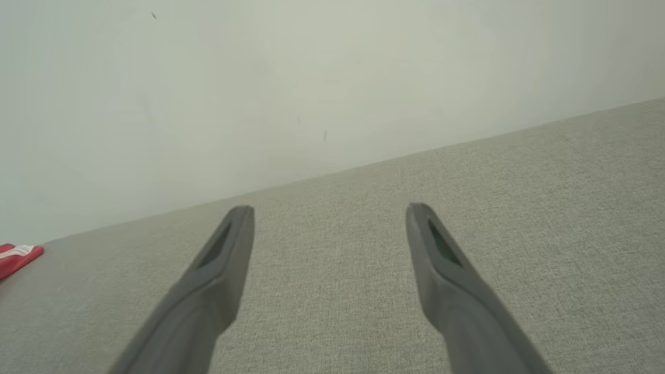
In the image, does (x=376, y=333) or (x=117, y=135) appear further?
(x=117, y=135)

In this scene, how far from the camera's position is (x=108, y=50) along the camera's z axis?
60.6 cm

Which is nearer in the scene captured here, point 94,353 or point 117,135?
point 94,353

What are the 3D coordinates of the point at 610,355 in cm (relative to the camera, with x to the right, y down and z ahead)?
(14.1, 8.5, 18.1)

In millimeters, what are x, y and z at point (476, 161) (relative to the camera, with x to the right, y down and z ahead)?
(148, -26, 389)

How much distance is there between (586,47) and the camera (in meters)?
0.522

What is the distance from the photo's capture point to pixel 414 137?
2.000ft

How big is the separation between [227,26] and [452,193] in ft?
1.380

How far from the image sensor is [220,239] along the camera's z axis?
3.79 inches

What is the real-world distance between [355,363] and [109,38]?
615 millimetres

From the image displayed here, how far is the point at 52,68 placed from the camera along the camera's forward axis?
63.1 centimetres

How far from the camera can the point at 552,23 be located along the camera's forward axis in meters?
0.514

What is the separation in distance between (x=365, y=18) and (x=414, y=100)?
13.8 centimetres

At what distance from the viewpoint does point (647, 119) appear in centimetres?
37.7

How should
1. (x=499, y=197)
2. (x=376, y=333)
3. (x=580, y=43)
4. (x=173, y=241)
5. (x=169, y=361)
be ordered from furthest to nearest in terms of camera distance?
(x=580, y=43) > (x=173, y=241) > (x=499, y=197) > (x=376, y=333) > (x=169, y=361)

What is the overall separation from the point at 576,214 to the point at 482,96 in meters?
0.338

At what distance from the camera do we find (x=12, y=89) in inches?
25.82

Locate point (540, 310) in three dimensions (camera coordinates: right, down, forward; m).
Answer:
(0.121, 0.072, 0.214)

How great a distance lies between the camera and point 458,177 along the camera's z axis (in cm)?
36.7

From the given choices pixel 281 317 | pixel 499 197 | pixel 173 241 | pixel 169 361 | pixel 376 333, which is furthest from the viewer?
pixel 173 241

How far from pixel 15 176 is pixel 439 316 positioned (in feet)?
2.996

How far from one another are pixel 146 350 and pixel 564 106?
2.095 ft

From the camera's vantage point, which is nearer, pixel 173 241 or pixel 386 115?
pixel 173 241
